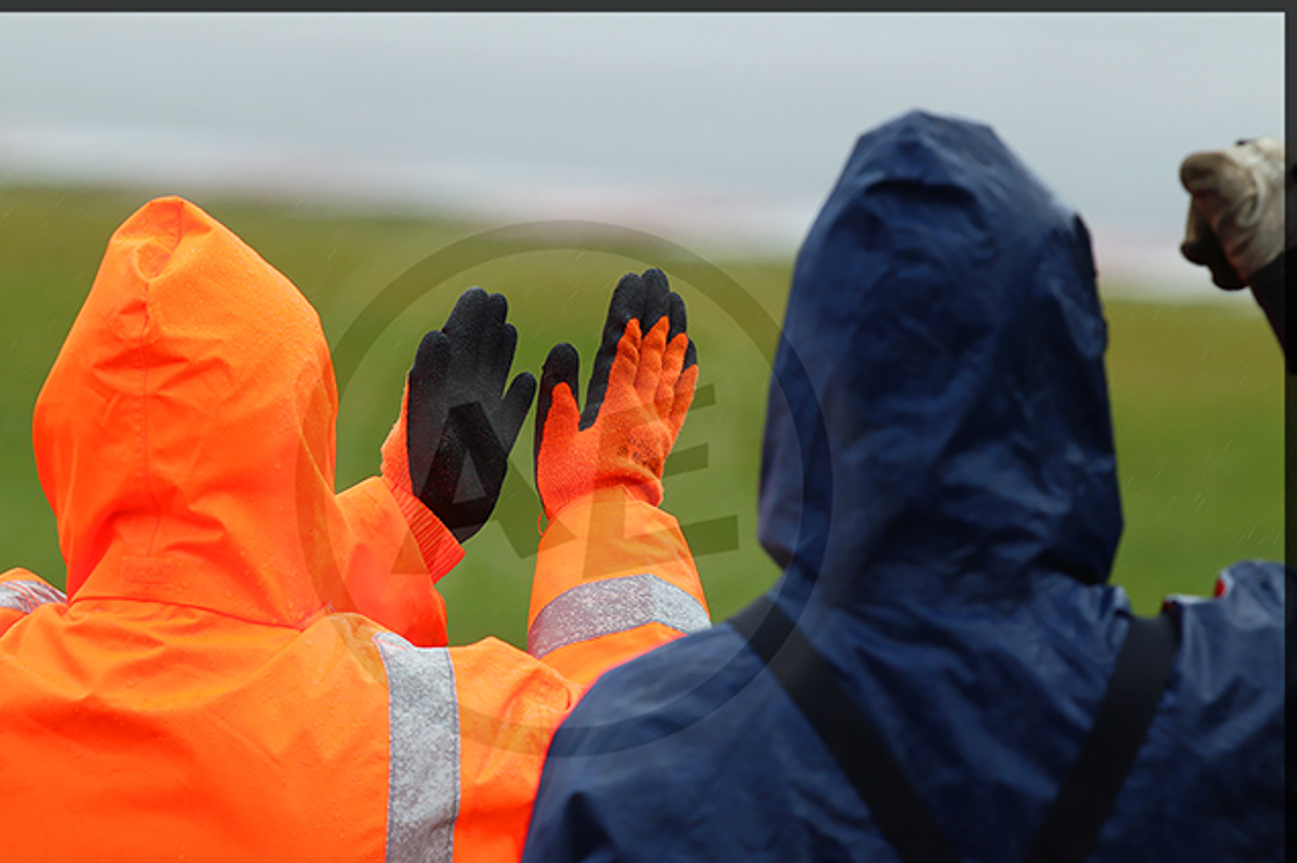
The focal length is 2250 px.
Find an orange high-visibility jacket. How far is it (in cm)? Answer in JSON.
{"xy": [235, 662], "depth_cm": 184.5}
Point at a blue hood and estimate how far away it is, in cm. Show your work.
Position in the image: (941, 381)
Edge pixels: (937, 613), (949, 121)
Span in pixels = √((949 − 937)² + (613 − 121)²) = 492 px
Physical span ≈ 33.9 cm
Depth = focal length × physical span / span in pixels = 2250 × 33.9 / 492 = 155.0 cm
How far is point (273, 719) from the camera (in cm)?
181.7
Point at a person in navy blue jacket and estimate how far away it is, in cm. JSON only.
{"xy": [929, 631], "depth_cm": 152.9}
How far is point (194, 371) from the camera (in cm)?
186.6
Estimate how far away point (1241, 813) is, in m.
1.518
